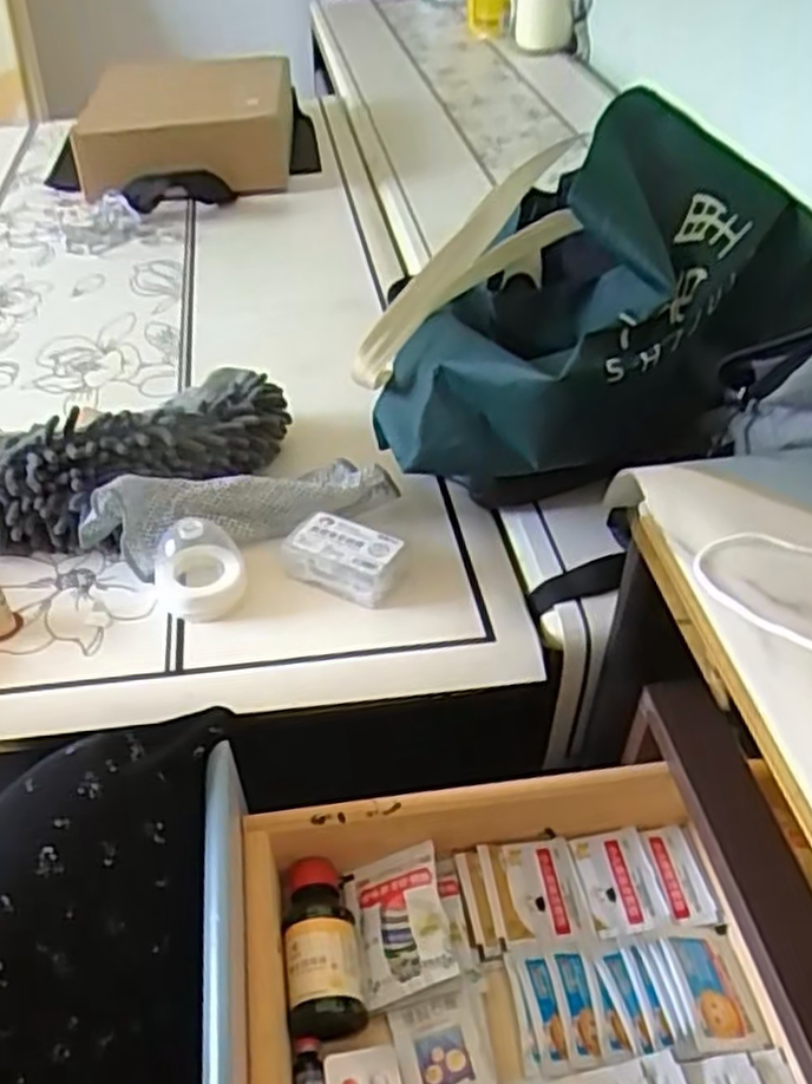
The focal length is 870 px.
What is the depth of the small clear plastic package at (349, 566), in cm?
58.8
